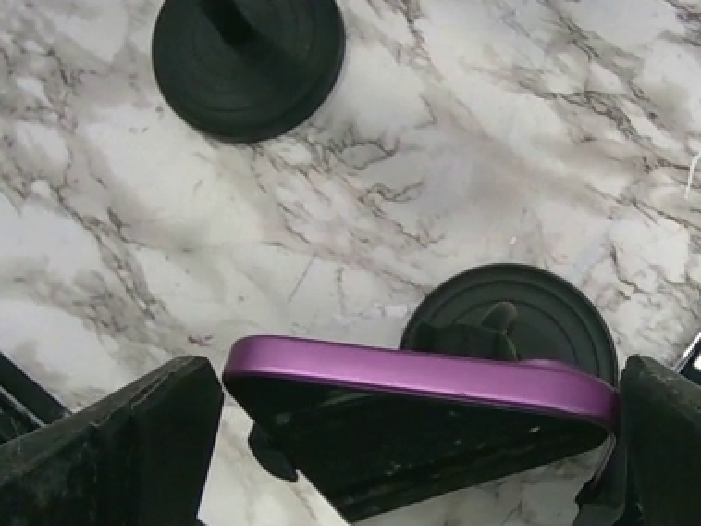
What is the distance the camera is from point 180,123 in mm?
438

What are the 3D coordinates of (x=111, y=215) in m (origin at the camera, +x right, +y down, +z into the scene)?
(-0.137, -0.027, 0.440)

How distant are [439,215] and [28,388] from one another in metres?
0.255

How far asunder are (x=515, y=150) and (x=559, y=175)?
27 mm

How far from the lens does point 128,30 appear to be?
0.456 meters

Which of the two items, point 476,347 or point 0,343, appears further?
point 0,343

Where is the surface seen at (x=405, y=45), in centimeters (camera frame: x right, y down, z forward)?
(3.2, -12.2, 41.0)

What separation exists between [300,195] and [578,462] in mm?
299

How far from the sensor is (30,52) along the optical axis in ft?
1.546

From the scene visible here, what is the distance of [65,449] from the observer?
0.325 feet

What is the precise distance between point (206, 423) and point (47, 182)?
13.87 inches

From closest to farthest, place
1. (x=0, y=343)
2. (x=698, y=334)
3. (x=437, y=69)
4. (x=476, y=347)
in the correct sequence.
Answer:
(x=476, y=347), (x=698, y=334), (x=437, y=69), (x=0, y=343)

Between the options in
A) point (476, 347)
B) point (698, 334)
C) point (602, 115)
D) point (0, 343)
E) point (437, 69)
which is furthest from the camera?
point (0, 343)

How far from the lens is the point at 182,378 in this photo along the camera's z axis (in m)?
0.134

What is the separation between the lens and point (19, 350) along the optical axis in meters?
0.441

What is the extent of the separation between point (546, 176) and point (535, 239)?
3.5cm

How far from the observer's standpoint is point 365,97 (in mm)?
411

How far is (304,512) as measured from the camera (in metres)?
0.384

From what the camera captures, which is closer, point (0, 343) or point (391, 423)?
point (391, 423)

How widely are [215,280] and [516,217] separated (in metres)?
0.170

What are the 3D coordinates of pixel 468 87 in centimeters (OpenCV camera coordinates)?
(6.5, -9.6, 39.7)

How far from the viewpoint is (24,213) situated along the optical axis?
454 millimetres

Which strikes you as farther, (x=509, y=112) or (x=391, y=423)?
(x=509, y=112)
